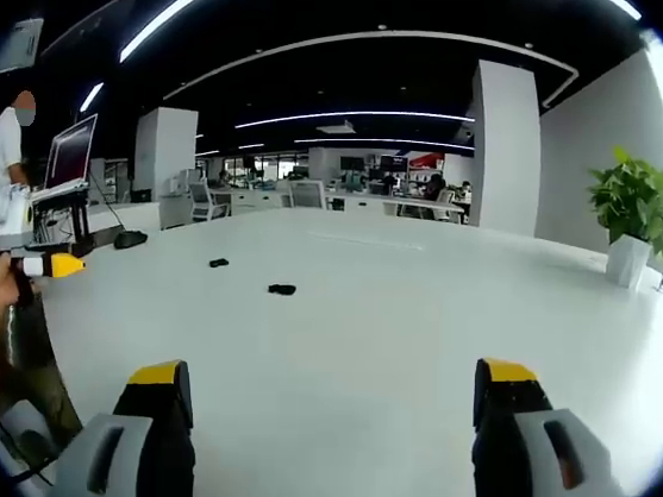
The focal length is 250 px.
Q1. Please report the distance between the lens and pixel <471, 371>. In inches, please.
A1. 6.6 inches

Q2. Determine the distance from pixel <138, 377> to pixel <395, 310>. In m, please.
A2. 0.258 metres

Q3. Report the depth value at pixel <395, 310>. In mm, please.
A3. 276 millimetres

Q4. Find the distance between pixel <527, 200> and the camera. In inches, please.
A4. 81.8 inches

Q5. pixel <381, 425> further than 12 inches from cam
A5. no

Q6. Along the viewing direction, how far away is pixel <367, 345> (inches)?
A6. 8.5 inches

